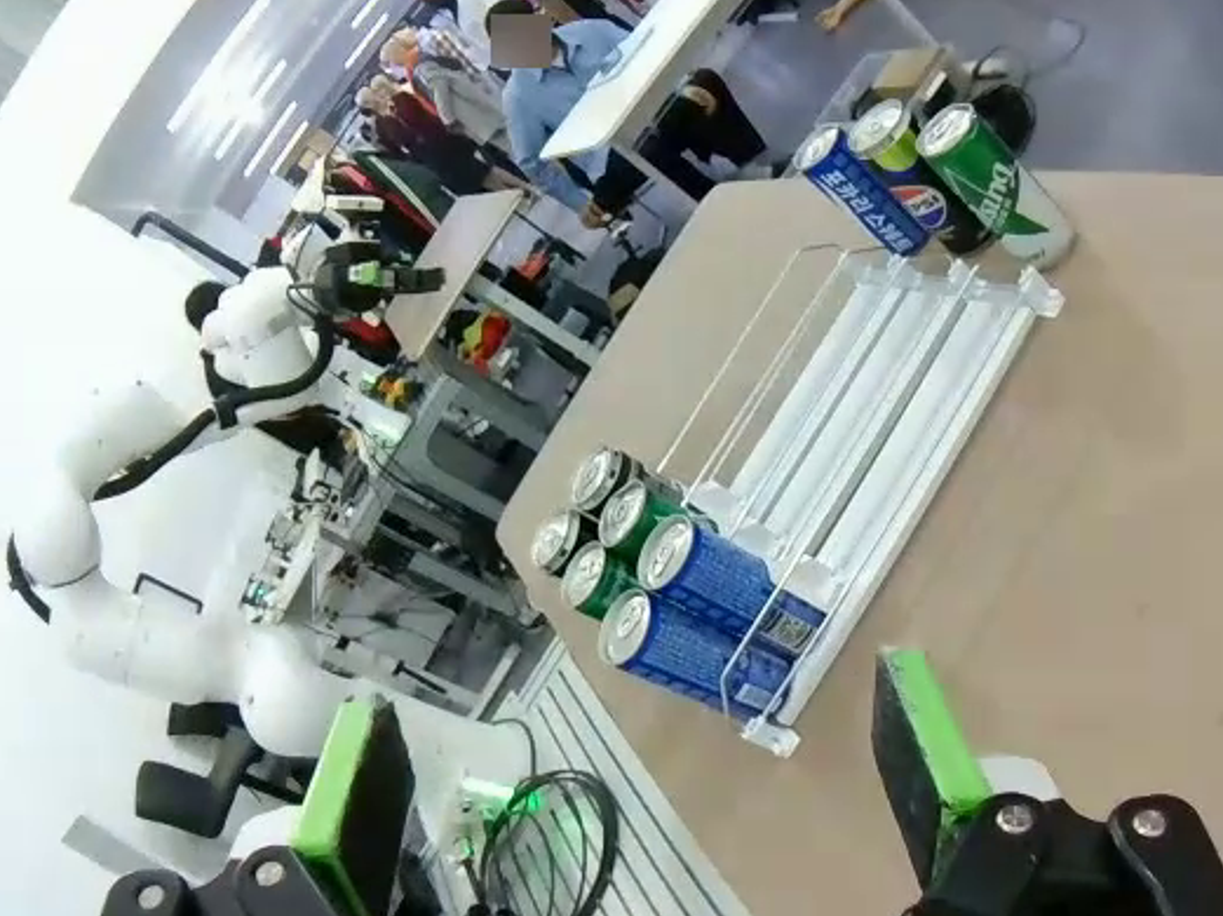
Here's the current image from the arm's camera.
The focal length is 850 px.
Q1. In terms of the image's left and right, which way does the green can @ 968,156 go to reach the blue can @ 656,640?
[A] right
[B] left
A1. B

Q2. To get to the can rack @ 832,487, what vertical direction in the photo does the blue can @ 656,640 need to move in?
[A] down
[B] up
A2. B

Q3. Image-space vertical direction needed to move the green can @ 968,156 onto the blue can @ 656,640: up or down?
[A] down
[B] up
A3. A

